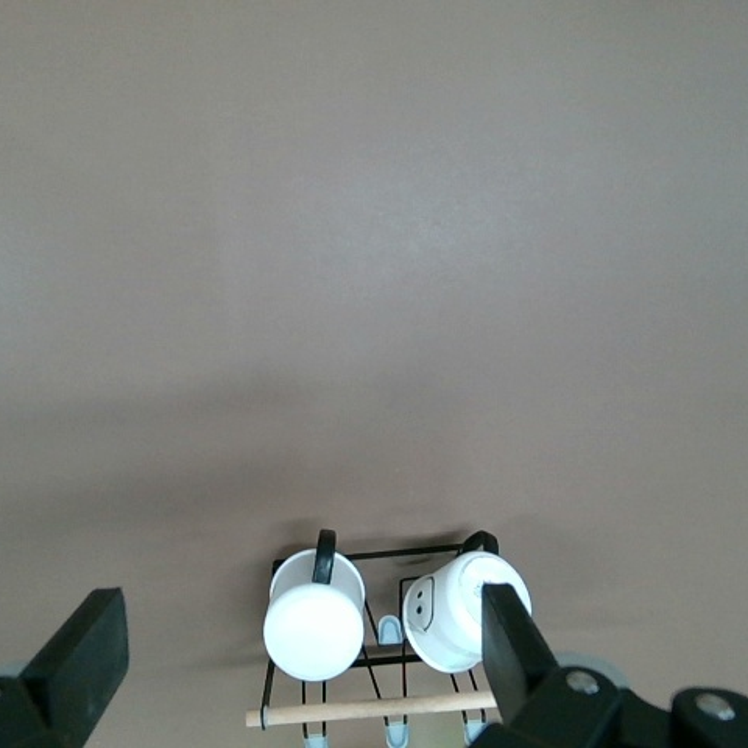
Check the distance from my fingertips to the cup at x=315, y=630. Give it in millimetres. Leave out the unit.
396
